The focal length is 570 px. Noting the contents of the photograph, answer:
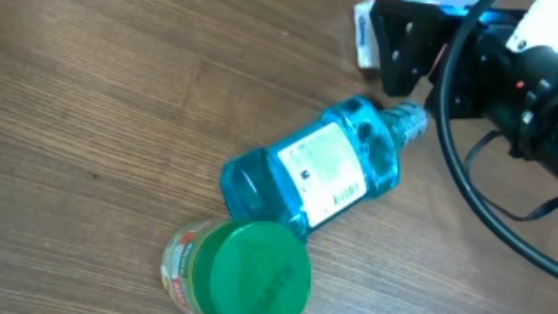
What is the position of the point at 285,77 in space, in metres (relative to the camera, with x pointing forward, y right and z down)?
(0.439, 0.003, -0.061)

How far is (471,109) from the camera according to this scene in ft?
1.305

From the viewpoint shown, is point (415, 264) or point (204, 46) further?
point (415, 264)

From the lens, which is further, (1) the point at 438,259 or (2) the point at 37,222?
(1) the point at 438,259

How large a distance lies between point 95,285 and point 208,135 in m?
0.129

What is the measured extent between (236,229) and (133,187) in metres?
0.094

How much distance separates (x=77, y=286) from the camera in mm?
344

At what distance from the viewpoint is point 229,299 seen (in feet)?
1.004

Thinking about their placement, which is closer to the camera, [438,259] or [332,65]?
[332,65]

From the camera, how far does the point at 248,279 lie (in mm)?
313

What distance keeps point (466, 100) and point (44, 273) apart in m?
0.294

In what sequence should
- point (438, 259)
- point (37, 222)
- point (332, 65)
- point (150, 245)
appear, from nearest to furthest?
point (37, 222), point (150, 245), point (332, 65), point (438, 259)

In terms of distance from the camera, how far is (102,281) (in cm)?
35.3

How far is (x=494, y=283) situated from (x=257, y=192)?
0.267m

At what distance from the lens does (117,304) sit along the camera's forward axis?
14.04 inches

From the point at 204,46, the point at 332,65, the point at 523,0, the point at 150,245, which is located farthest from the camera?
the point at 523,0

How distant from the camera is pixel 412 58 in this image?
1.252 feet

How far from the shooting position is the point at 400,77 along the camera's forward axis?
0.392 m

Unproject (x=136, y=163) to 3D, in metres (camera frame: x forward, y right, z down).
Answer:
(0.372, -0.096, 0.004)

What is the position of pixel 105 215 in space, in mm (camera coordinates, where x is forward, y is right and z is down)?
(358, -114, 38)

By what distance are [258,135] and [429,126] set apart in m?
0.169

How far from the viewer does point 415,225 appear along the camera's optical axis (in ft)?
1.607

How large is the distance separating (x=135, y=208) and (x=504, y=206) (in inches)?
13.67
